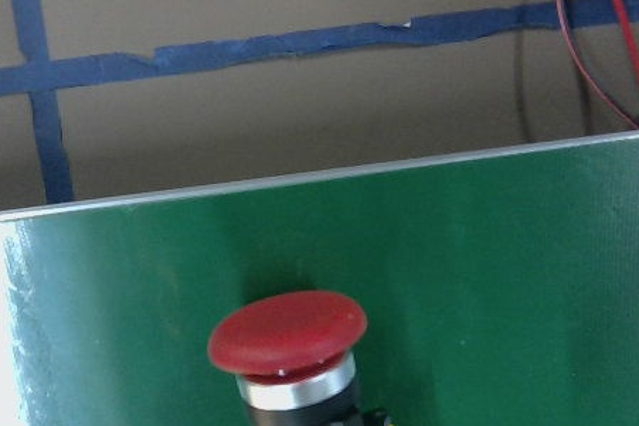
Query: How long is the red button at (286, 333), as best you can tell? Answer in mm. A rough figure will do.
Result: 39
